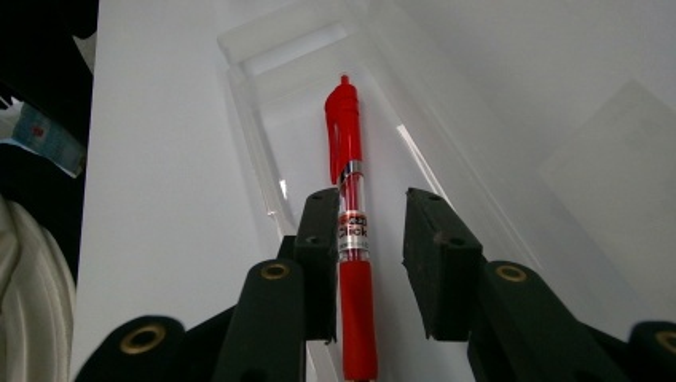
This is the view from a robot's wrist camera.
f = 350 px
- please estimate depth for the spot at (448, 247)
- Approximately 7.0 cm
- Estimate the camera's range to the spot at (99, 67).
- Approximately 23.3 cm
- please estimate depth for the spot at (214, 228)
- Approximately 15.8 cm
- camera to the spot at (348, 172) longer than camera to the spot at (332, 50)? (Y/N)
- N
